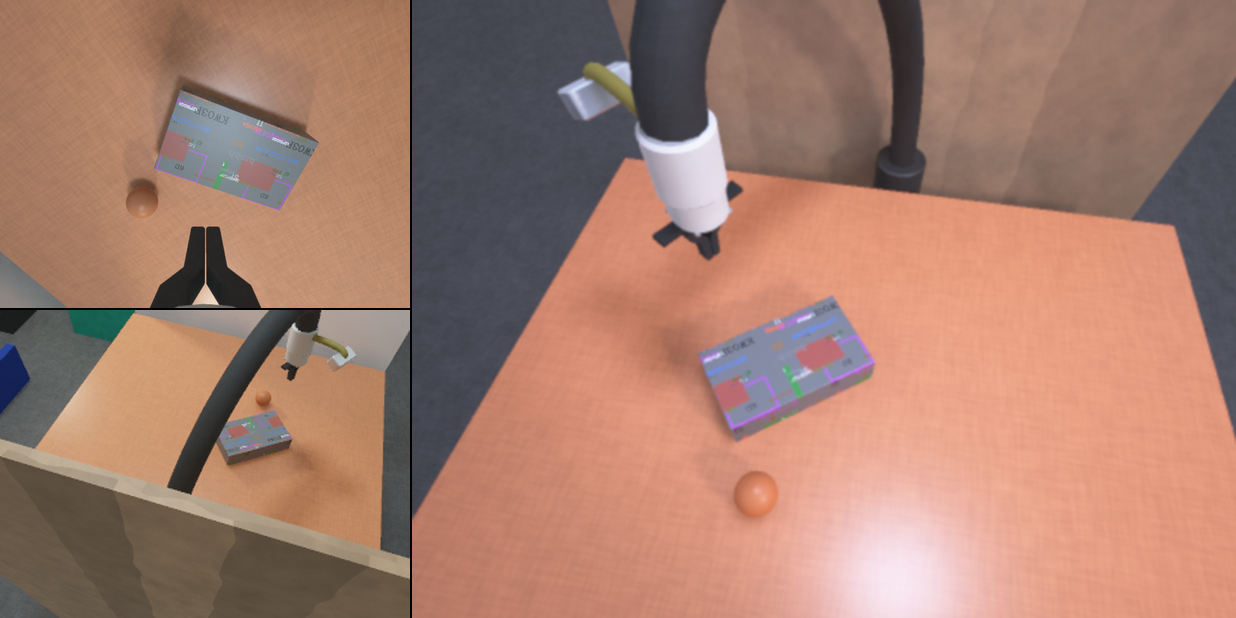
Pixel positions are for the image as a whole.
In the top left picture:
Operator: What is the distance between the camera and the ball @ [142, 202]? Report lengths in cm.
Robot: 37.5 centimetres
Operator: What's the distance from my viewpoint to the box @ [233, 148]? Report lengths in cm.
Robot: 34.1 centimetres
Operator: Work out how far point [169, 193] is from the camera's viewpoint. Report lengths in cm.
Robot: 42.1 centimetres
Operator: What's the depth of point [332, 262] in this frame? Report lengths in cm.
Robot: 47.9 centimetres
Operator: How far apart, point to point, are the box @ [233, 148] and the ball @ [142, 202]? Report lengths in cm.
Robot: 15.9 centimetres
